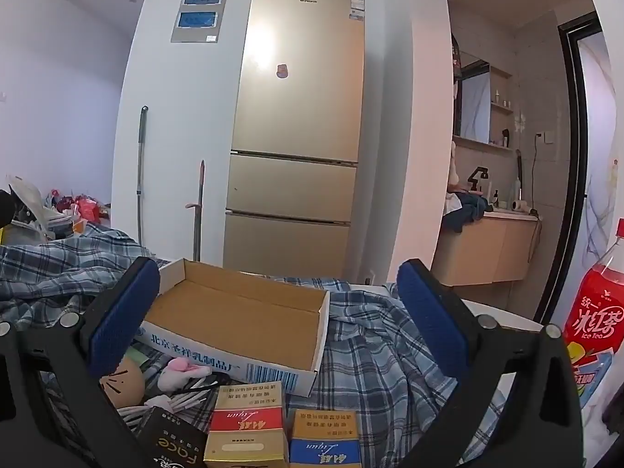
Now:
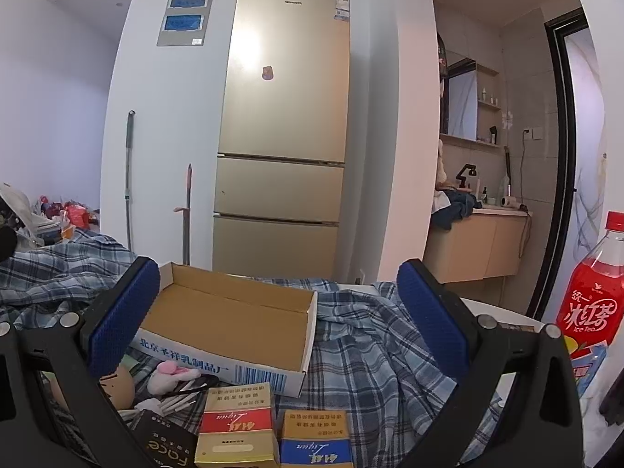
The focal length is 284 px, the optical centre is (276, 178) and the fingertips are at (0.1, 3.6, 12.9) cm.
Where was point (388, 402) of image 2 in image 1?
[398, 403]
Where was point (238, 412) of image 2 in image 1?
[249, 410]
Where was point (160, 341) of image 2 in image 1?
[172, 337]
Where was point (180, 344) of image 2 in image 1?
[192, 340]
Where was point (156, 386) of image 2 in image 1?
[166, 383]
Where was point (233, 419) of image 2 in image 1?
[244, 418]
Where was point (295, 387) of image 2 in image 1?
[306, 387]
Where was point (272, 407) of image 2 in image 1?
[283, 406]
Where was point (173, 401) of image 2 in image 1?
[183, 398]
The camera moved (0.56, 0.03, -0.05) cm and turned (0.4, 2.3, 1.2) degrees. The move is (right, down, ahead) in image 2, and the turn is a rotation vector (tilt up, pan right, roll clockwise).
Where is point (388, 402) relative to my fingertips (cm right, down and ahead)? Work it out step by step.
In image 1: (398, 403)
Lens distortion: too large to triangulate
Estimated depth ≈ 18.9 cm
Right of the camera ≈ 10.7 cm
Down from the camera ≈ 21.2 cm
From the fingertips = (right, down, depth) - fingertips = (10.7, 21.2, 18.9) - (0.1, 3.6, 12.9) = (10.6, 17.6, 6.0) cm
Is that point where the fingertips would close? no
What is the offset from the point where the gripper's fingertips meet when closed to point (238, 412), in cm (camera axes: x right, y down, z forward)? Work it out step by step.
In image 1: (249, 410)
Lens distortion: too large to triangulate
Estimated depth ≈ 16.3 cm
Right of the camera ≈ -2.9 cm
Down from the camera ≈ 18.3 cm
From the fingertips = (right, down, depth) - fingertips = (-2.9, 18.3, 16.3) - (0.1, 3.6, 12.9) = (-3.0, 14.7, 3.4) cm
Is that point where the fingertips would close? no
